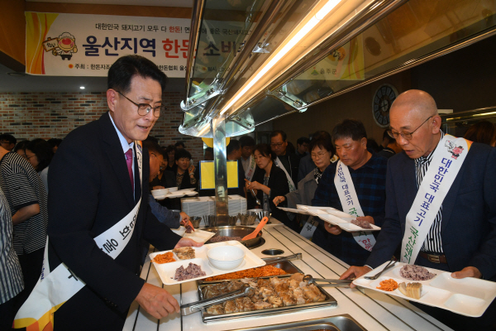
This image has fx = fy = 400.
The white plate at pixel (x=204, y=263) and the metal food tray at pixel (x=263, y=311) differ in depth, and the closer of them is the metal food tray.
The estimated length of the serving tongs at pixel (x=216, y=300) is 0.26m.
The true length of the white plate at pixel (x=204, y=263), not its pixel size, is 0.41m.
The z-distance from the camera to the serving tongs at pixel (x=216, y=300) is 1.38m.
